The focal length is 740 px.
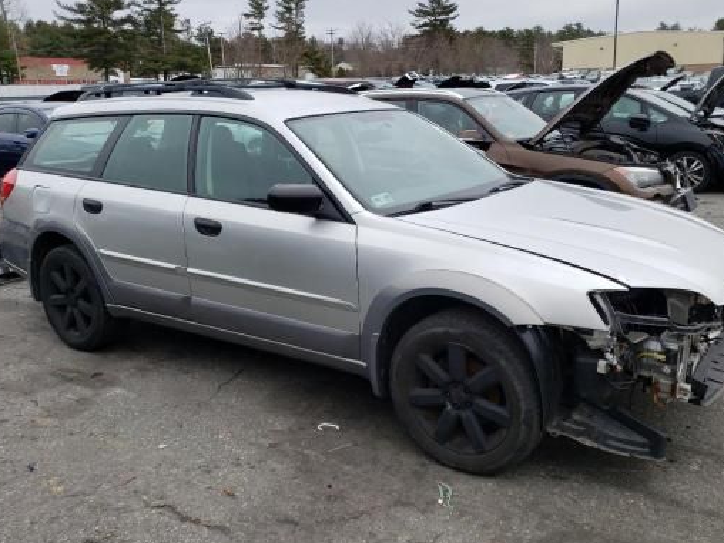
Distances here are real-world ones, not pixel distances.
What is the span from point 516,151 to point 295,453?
4514mm

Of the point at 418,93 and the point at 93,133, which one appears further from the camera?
the point at 418,93

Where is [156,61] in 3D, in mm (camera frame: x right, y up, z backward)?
(-16100, 16385, -57674)

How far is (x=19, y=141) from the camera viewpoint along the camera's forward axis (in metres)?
12.0

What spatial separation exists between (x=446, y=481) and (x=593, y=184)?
13.9ft

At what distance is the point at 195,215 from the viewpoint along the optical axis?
4144 millimetres

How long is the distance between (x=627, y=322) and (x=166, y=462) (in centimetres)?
222

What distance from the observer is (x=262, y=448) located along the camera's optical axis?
3.67 metres

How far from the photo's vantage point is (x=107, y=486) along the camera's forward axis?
337 cm

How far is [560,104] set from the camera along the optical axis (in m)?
11.2

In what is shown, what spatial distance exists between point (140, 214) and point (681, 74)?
54.2 feet

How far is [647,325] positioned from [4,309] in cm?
516

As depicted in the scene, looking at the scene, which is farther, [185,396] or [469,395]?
[185,396]

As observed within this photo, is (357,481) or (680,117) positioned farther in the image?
(680,117)

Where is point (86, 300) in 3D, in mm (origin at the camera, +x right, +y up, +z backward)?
(-1860, -192, -4992)

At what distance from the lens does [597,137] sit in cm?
792

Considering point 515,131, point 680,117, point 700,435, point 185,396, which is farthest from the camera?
point 680,117

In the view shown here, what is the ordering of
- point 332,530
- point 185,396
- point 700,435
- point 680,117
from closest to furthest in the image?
point 332,530, point 700,435, point 185,396, point 680,117

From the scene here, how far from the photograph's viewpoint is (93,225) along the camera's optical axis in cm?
470

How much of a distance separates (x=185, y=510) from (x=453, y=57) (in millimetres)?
62947

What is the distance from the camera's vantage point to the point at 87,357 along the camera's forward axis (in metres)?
5.00

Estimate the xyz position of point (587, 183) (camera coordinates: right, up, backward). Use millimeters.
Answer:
(2087, 817, -6783)

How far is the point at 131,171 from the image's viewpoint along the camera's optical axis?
15.1ft
